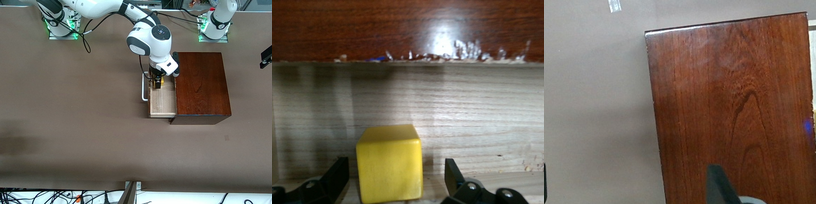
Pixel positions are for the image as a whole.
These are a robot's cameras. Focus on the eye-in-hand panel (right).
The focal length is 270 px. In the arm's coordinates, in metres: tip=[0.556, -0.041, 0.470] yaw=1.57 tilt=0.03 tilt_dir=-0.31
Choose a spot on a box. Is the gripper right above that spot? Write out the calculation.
Box: at (733, 115)
Where the gripper would land: (641, 71)
Error right in the image: about 0.150 m
Error up in the image: about -0.046 m
Image right, in the arm's axes = (cos(yaw), sin(yaw)) = (cos(1.57), sin(1.57)) = (0.001, 1.000)
Image up, in the arm's axes = (-sin(yaw), cos(yaw)) = (-1.000, 0.001)
Move = error right * image right + error up * image up = 0.150 * (0.001, 1.000) + (-0.046) * (-1.000, 0.001) = (0.046, 0.150) m
New position = tip + move = (0.556, -0.041) + (0.046, 0.150) = (0.602, 0.109) m
Length of the move = sqrt(0.046^2 + 0.150^2) = 0.157 m
Lined up (within 0.02 m)? 0.157 >= 0.02, so no
